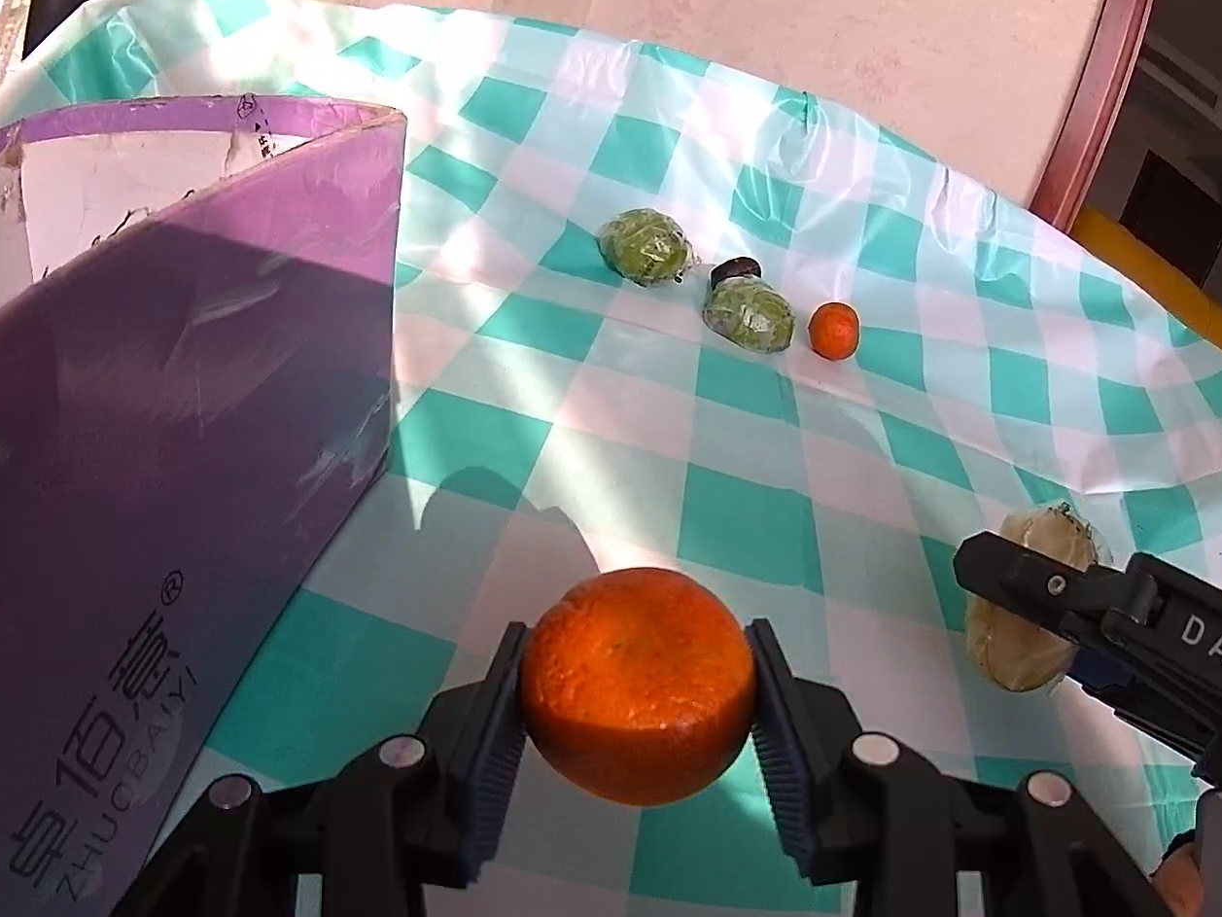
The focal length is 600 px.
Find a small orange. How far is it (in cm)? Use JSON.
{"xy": [636, 674], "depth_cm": 9.4}
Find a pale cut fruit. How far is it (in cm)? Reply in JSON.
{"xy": [1014, 652], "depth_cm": 15.4}
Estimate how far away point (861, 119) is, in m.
0.40
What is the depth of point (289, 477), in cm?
12.8
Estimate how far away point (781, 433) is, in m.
0.29
